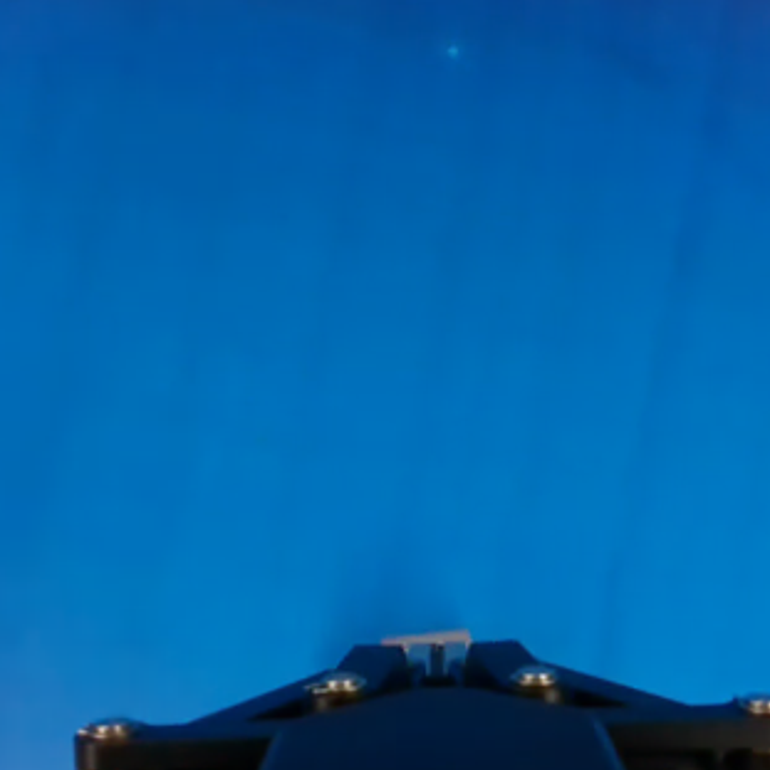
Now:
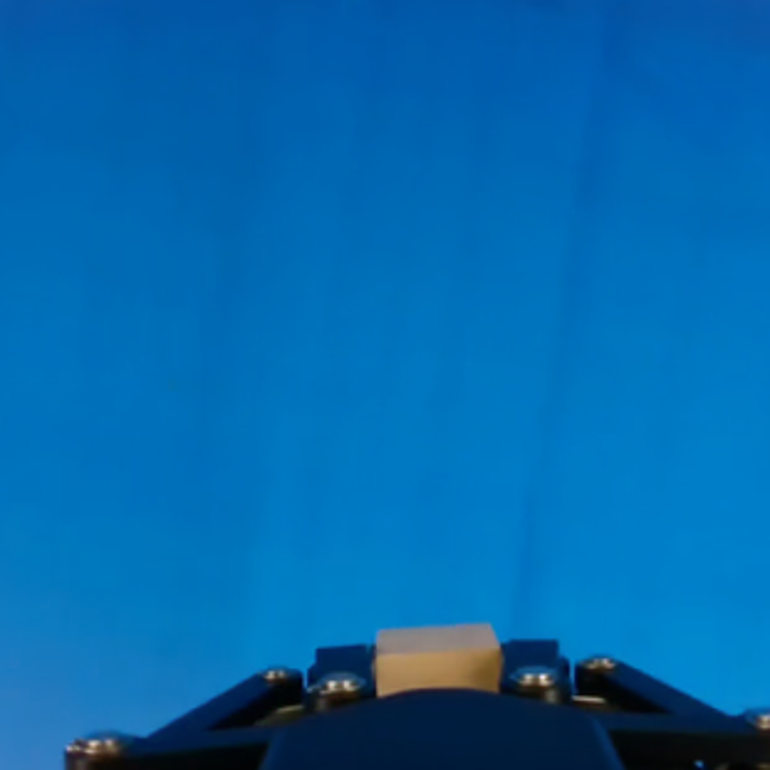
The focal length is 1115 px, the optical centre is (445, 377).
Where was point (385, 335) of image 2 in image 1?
[465, 388]
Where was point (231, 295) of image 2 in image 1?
[313, 346]
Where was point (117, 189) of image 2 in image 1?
[201, 238]
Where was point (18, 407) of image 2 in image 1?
[99, 456]
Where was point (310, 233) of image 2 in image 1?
[393, 285]
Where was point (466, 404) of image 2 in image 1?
[546, 458]
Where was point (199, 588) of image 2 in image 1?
[276, 639]
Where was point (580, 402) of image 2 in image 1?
[660, 457]
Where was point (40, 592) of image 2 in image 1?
[119, 642]
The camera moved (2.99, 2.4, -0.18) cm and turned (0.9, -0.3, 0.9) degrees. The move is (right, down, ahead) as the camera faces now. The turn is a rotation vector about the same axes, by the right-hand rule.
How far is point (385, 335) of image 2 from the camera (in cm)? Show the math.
In image 1: (465, 388)
Lens distortion: small
Without the rotation = (465, 388) rotated by (-0.9, 0.3, -0.9) degrees = (471, 405)
Disparity in x = 471 - 385 = 86 px
Pixels from centre = 471 - 445 = 26 px
Depth = (focal length × move right - pixels from centre × move ahead) / disparity = (1115 × 2.99 - 26 × (-0.18)) / 86 = (3333.85 - (-4.68)) / 86 = 3338.53 / 86 = 38.8 cm
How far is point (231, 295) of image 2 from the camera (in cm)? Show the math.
In image 1: (313, 346)
Lens distortion: small
Without the rotation = (313, 346) rotated by (-0.9, 0.3, -0.9) degrees = (319, 366)
Disparity in x = 319 - 231 = 88 px
Pixels from centre = 319 - 445 = -126 px
Depth = (focal length × move right - pixels from centre × move ahead) / disparity = (1115 × 2.99 - (-126) × (-0.18)) / 88 = (3333.85 - 22.68) / 88 = 3311.17 / 88 = 37.6 cm
